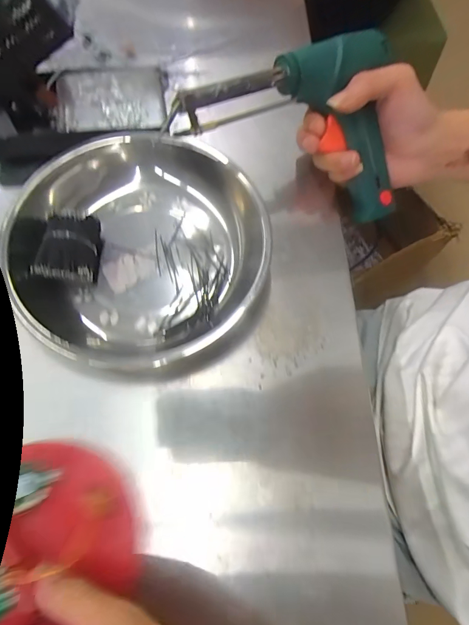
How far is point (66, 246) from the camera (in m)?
0.260
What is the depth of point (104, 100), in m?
0.333
